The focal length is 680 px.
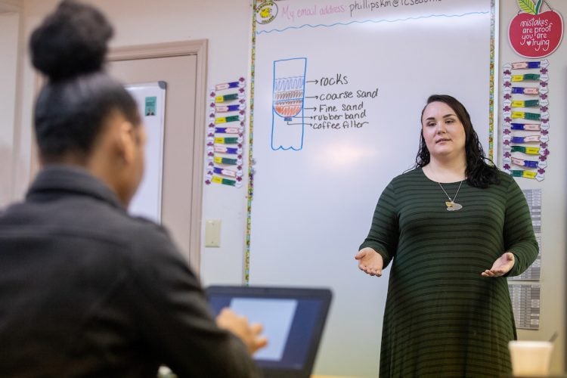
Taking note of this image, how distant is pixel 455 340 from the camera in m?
2.48

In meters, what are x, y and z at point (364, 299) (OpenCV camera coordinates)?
(0.38, 0.52, 3.23)

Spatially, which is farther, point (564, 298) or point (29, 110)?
point (29, 110)

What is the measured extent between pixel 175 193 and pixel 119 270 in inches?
112

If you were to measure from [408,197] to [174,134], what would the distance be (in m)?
1.55

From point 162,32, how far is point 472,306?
2.31 m

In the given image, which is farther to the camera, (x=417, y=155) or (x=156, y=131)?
(x=156, y=131)

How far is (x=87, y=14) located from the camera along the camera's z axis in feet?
3.29

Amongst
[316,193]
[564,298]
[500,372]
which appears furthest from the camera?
[316,193]

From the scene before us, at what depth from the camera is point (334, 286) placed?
10.8 ft

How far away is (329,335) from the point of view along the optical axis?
3277mm

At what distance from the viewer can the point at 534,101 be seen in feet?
9.72

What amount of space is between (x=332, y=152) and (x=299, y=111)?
27 cm

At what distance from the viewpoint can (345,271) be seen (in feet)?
10.7

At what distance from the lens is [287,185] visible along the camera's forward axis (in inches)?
135

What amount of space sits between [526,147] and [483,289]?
2.57 feet

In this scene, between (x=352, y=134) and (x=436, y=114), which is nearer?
(x=436, y=114)

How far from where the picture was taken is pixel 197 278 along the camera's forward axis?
3.14 feet

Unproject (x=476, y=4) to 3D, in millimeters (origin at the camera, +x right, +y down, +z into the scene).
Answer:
(877, -836, 3092)

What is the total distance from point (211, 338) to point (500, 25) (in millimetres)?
2558

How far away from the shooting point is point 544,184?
2930 mm

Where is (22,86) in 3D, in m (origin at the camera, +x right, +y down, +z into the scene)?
(-1.58, -0.62, 4.11)

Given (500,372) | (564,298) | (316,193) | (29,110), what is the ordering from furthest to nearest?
(29,110)
(316,193)
(564,298)
(500,372)
